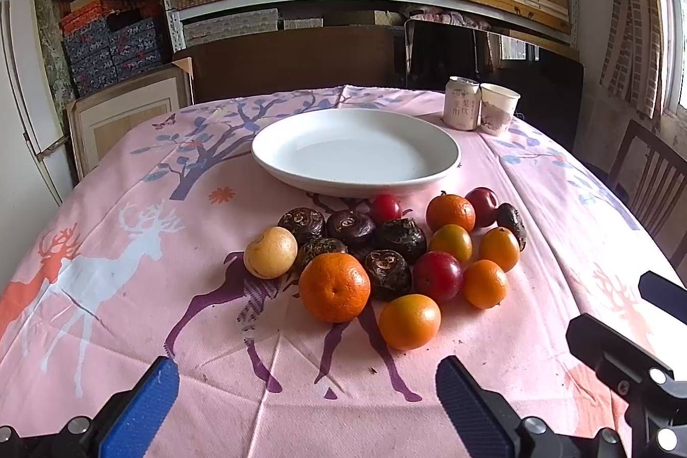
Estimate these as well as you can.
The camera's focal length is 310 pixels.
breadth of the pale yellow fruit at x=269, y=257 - 42 mm
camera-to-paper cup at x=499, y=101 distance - 391 mm
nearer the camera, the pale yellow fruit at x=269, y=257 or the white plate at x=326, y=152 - the pale yellow fruit
